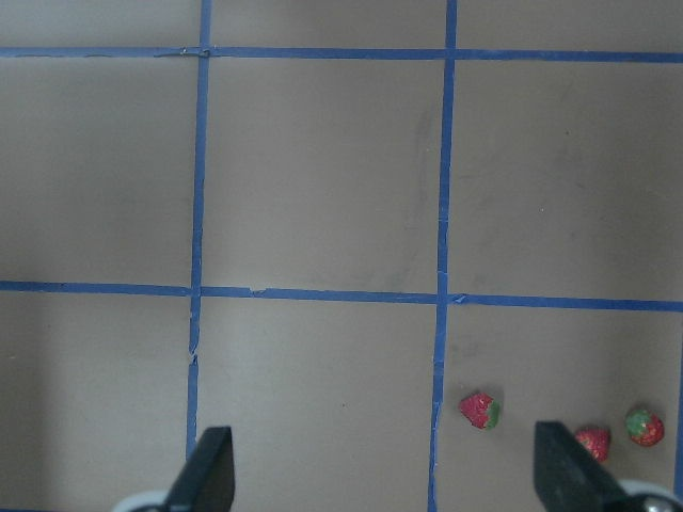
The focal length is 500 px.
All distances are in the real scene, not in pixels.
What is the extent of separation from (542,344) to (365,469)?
0.21 metres

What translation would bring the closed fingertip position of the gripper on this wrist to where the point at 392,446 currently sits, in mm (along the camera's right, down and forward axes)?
(36, 129, 328)

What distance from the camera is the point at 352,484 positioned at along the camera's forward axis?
1.613 feet

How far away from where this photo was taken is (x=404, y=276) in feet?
1.58

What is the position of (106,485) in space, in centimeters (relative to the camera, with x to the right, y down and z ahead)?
(-24.1, 23.3, 50.2)

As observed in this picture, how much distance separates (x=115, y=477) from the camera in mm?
501

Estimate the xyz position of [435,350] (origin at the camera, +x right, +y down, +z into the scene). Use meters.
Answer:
(0.091, 0.091, 0.484)

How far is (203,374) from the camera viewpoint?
19.43 inches

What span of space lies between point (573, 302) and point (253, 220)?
31.9cm

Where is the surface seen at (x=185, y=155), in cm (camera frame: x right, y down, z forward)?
(-15.5, -10.0, 48.7)

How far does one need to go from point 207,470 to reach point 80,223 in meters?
0.45

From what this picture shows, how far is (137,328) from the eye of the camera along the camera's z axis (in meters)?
0.49

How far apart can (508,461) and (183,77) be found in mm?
493

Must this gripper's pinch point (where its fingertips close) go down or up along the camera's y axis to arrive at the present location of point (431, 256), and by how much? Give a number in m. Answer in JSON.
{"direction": "up", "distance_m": 0.058}

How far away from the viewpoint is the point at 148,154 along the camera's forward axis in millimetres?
489

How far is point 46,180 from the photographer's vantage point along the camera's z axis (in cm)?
49.4

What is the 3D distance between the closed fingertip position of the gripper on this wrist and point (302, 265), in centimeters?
33.3

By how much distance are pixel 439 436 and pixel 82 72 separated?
503 millimetres

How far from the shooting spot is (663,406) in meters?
0.48

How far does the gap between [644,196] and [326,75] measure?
325 millimetres

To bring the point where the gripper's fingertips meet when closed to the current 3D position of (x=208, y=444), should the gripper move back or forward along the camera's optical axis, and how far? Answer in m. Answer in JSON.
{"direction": "back", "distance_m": 0.027}

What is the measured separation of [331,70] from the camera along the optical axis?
1.569 ft
